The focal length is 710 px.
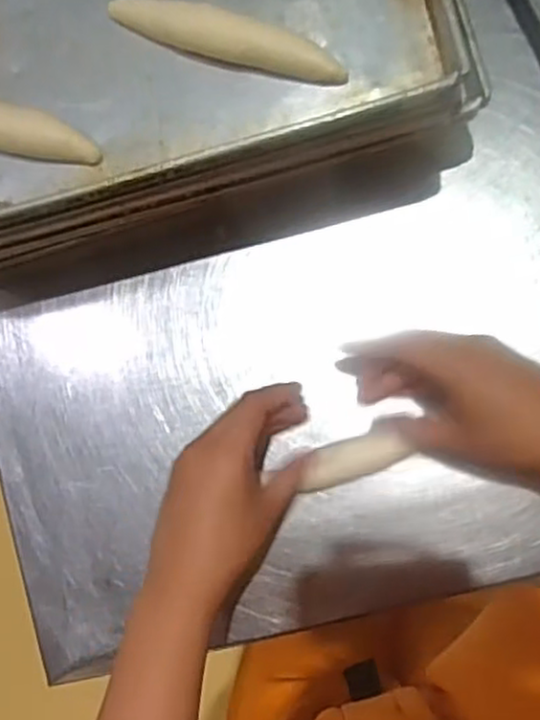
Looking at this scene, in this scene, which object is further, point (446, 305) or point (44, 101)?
point (446, 305)

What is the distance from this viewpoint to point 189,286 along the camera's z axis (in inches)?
20.64

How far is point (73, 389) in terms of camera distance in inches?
20.84

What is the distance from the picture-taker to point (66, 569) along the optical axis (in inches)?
20.34

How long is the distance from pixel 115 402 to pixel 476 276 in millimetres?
273

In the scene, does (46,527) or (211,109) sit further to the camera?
(46,527)

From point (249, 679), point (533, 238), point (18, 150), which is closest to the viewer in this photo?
point (18, 150)

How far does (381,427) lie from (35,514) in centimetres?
26.3

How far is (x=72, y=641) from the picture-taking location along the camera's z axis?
51.4 centimetres

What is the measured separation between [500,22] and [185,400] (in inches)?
13.60

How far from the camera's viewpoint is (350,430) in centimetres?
50.2

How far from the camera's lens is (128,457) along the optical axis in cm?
51.8

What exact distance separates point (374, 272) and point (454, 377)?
0.12 m

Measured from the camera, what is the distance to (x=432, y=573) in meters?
0.49

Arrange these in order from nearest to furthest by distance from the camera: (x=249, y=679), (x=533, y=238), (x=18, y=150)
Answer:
(x=18, y=150) → (x=533, y=238) → (x=249, y=679)

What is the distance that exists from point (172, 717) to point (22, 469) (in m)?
0.23

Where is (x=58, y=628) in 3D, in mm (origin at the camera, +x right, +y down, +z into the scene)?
(-157, 200, 516)

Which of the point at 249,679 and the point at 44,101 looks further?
the point at 249,679

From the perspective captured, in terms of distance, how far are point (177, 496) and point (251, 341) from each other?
13.8 centimetres

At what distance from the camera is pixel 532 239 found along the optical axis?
1.649ft

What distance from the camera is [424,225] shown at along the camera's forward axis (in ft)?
1.67

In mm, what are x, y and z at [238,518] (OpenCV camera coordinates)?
(-18, 93, 415)

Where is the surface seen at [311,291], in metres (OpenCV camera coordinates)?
(0.029, -0.049, 0.515)
